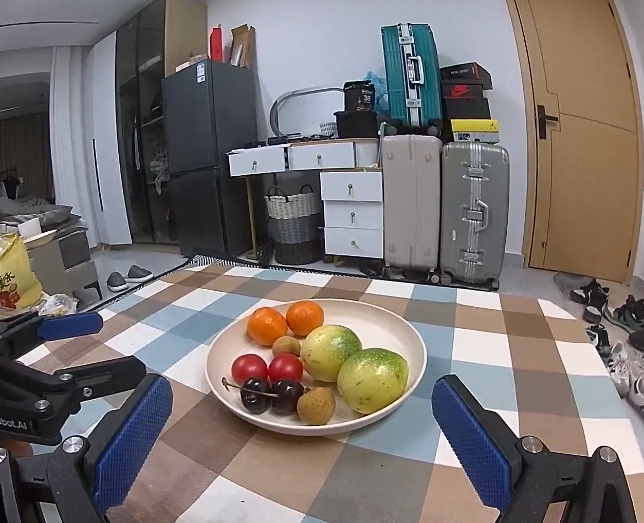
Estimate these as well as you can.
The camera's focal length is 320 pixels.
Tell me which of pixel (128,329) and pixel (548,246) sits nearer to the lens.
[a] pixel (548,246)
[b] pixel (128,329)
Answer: b
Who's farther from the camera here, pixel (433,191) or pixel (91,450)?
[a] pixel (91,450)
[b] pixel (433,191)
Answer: b
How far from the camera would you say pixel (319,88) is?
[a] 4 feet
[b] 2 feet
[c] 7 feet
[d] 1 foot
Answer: c
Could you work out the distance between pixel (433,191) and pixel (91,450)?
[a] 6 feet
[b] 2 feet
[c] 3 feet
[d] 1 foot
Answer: a
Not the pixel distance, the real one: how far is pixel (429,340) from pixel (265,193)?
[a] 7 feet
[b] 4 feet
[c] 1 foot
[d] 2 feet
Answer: a
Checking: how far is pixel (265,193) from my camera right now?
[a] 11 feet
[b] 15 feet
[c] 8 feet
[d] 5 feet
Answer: c
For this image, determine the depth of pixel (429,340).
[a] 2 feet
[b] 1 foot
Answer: b
